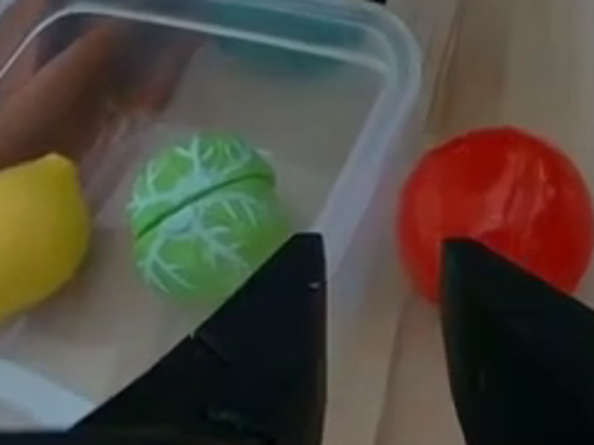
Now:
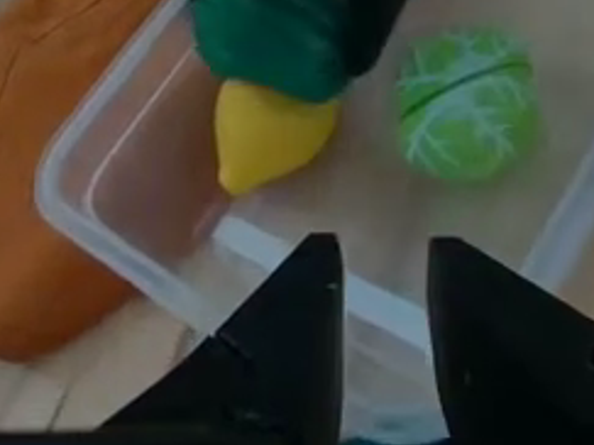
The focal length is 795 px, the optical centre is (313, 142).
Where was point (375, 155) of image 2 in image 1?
[135, 272]
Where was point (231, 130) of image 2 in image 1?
out of view
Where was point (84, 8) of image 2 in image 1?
out of view
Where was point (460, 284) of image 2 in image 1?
on the gripper
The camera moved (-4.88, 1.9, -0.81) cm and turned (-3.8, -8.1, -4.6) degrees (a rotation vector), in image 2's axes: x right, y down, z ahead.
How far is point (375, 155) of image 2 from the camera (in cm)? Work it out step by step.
In image 1: (135, 272)
Lens distortion: small
Without the rotation = (135, 272) rotated by (3.8, 8.1, 4.6) degrees = (244, 206)
Parallax in x = 244 − 375 = -131 px
Pixels from centre = 244 − 313 = -69 px
Depth = (focal length × move right − pixels from centre × move ahead) / parallax = (795 × (-4.88) − (-69) × (-0.81)) / (-131) = (-3879.6 − 55.89) / (-131) = -3935.49 / (-131) = 30.0 cm
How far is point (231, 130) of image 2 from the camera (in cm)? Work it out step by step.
In image 1: out of view, so can't triangulate
Estimated depth ≈ 28.1 cm
